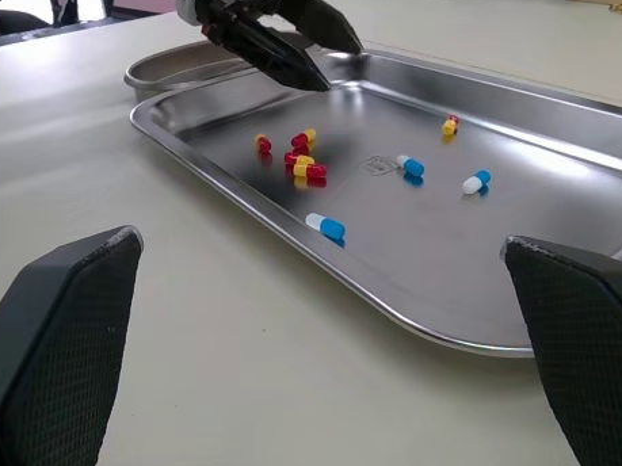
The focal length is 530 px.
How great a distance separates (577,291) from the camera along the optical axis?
0.081 m

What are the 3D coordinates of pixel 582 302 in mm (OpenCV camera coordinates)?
(40, 10, 80)

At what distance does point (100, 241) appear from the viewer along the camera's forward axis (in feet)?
0.279

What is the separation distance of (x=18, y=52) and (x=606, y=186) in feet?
2.086

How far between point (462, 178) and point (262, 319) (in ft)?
0.473

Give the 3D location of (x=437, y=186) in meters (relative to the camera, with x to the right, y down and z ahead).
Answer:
(0.066, -0.025, 0.282)

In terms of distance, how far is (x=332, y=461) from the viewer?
15.4 centimetres

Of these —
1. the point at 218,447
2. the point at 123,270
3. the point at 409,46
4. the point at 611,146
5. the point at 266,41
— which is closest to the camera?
the point at 123,270

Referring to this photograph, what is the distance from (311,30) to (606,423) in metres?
0.352

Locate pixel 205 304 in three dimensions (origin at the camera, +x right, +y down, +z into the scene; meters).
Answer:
(-0.044, 0.029, 0.215)

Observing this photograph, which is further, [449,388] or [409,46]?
[409,46]

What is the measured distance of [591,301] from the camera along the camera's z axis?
7.8 cm

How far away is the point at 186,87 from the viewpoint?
1.200 feet

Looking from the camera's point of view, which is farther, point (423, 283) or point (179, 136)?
point (179, 136)

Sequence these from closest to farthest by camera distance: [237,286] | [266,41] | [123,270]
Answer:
[123,270] → [237,286] → [266,41]

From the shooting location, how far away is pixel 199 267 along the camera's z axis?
235mm

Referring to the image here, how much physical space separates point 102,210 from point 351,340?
16.7cm

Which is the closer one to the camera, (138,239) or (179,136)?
(138,239)

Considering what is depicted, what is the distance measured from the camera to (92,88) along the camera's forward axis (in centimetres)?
46.7

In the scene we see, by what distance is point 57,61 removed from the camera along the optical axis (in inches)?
21.98

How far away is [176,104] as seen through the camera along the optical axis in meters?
0.356

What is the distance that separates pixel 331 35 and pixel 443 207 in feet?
0.597

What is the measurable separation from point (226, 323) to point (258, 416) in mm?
46
